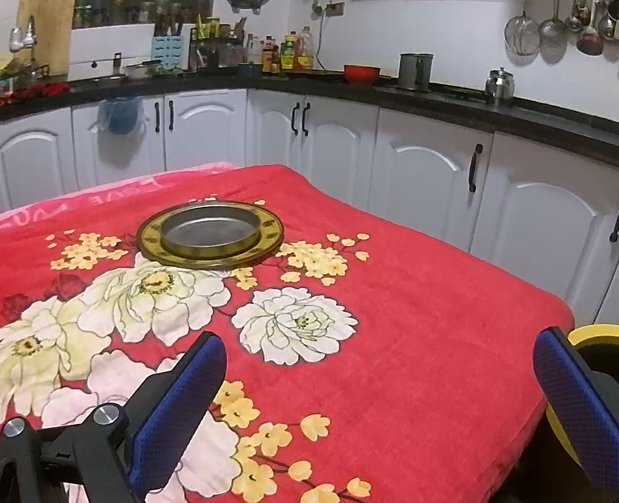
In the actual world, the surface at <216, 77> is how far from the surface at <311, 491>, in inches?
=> 66.9 in.
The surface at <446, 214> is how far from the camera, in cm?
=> 99.9 cm.
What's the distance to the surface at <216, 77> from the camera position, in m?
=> 1.555 m.
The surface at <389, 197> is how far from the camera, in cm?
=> 115.2 cm.
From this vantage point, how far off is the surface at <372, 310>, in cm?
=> 37.6 cm.
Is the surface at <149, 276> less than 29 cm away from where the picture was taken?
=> Nope.
